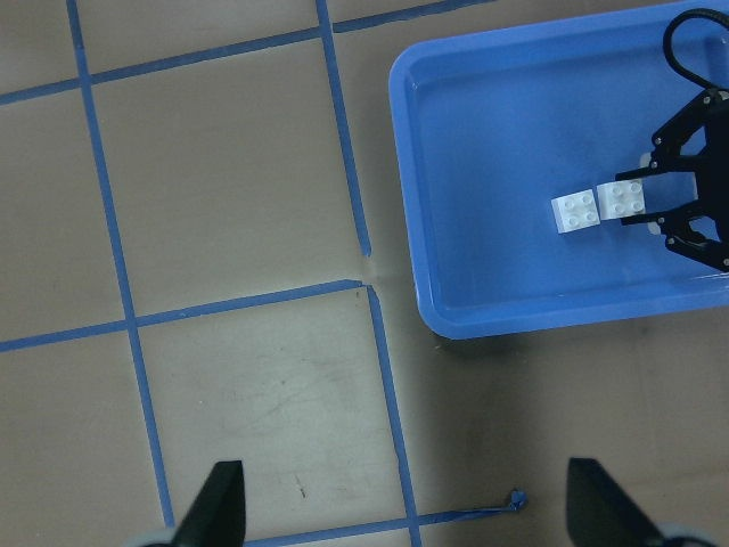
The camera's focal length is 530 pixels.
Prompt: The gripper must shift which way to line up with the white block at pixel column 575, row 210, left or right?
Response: Right

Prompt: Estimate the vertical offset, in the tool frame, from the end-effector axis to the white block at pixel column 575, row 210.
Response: Up 83mm

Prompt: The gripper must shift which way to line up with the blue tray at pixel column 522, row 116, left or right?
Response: Right

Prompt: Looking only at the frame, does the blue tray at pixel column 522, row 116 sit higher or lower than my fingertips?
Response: Higher

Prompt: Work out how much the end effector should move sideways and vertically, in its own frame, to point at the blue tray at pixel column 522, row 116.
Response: Right 132mm; up 170mm

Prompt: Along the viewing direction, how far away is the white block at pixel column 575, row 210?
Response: 474mm

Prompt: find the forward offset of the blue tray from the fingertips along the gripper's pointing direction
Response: 351mm

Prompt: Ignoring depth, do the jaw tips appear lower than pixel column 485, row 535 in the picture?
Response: No

